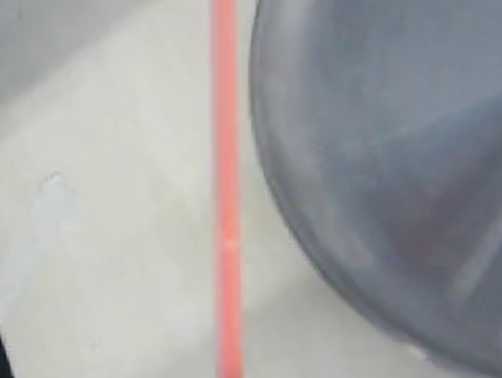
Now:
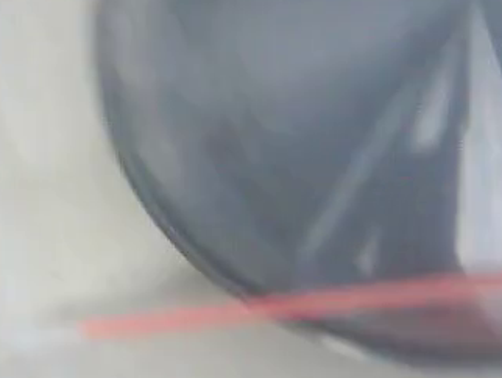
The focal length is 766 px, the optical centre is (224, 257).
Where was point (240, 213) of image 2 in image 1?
[389, 258]
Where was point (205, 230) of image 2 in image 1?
[355, 276]
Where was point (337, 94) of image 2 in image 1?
[480, 138]
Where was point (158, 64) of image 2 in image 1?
[302, 122]
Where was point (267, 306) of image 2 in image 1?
[421, 349]
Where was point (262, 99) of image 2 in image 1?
[405, 148]
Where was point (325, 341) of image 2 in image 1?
out of view
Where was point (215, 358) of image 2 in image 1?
out of view
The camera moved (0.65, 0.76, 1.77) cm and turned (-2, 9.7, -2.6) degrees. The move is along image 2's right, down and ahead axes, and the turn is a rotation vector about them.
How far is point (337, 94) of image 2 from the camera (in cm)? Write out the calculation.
Same point in image 1: (480, 138)
Lens distortion: small
Without the rotation = (480, 138) rotated by (2, -9.7, 2.6) degrees = (349, 124)
Shift in y = 124 - 94 = 30 px
Pixels from centre = 124 - 257 = -133 px
Depth = (focal length * move down - pixels from centre * move ahead) / shift = (766 * 0.76 - (-133) * 1.77) / 30 = (582.16 - (-235.41)) / 30 = 817.57 / 30 = 27.3 cm
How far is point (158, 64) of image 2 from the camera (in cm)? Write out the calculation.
Same point in image 1: (302, 122)
Lens distortion: small
Without the rotation = (302, 122) rotated by (2, -9.7, 2.6) degrees = (179, 95)
Shift in y = 95 - 64 = 31 px
Pixels from centre = 95 - 257 = -162 px
Depth = (focal length * move down - pixels from centre * move ahead) / shift = (766 * 0.76 - (-162) * 1.77) / 31 = (582.16 - (-286.74)) / 31 = 868.9 / 31 = 28.0 cm
